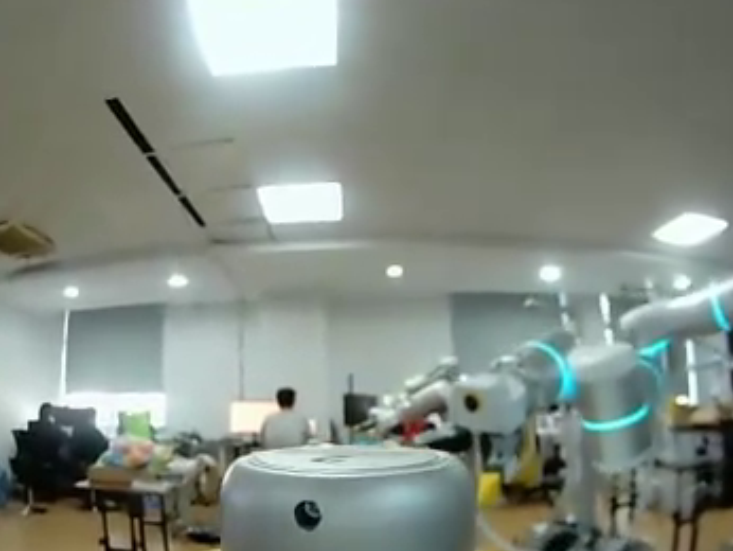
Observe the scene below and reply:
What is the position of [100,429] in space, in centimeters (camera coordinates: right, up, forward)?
(-306.2, -162.8, 427.0)

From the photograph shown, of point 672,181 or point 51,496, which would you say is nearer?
point 672,181

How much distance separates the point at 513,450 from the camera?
463 mm

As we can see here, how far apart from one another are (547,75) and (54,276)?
460.6cm

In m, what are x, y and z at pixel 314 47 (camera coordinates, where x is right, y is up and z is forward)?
(-0.221, 1.039, 1.833)

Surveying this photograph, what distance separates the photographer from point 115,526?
2.854m

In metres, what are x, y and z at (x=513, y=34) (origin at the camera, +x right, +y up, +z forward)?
(0.678, 1.167, 1.829)

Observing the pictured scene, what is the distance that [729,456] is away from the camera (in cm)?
190.4

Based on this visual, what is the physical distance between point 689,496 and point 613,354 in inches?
88.32

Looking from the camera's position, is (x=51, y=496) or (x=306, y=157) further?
(x=51, y=496)

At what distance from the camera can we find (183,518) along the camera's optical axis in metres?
2.977

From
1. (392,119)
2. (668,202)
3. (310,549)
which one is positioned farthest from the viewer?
(668,202)

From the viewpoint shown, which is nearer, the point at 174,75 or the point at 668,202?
the point at 174,75

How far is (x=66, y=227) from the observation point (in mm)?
3208

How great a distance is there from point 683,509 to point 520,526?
149.1 cm

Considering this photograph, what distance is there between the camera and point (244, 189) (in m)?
3.156

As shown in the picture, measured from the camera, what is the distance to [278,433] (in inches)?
150.14

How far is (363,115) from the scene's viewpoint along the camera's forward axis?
2461 mm

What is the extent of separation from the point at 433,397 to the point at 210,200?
2.386 metres

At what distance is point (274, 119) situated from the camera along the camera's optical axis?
2.428m

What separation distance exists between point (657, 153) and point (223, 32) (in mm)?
2767

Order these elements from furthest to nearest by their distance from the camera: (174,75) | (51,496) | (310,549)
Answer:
1. (51,496)
2. (174,75)
3. (310,549)

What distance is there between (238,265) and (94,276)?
155.0 cm
